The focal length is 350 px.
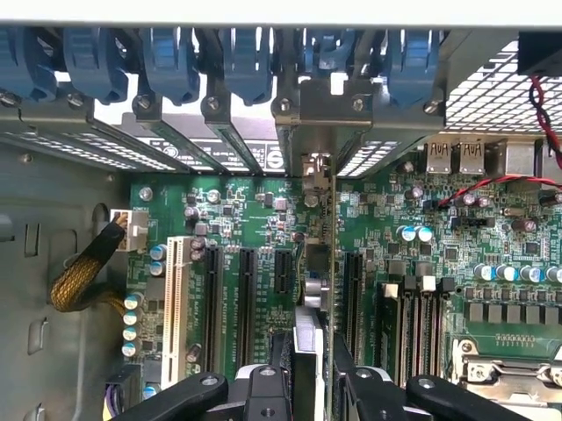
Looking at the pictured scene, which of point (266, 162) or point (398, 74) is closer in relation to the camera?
point (398, 74)

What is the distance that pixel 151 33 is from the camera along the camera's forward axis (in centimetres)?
8.3

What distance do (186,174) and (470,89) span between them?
0.15 metres

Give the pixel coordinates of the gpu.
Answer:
(314, 289)

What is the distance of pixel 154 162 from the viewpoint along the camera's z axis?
0.18 m

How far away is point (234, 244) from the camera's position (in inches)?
8.21

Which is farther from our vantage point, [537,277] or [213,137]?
[537,277]

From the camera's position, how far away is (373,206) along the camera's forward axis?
0.674 ft

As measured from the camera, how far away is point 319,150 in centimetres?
12.9

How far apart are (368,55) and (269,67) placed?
28mm

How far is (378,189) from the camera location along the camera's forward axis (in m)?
0.20

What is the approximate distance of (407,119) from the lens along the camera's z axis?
0.10 metres

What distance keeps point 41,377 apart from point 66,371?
0.02 meters

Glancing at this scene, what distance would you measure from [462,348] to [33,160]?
0.783 feet

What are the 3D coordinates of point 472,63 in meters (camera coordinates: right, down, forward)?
(0.056, -0.044, 0.099)

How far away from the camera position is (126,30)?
0.09 metres

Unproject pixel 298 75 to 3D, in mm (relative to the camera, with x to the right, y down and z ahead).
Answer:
(5, -39, 97)

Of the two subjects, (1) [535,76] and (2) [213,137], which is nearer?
(1) [535,76]
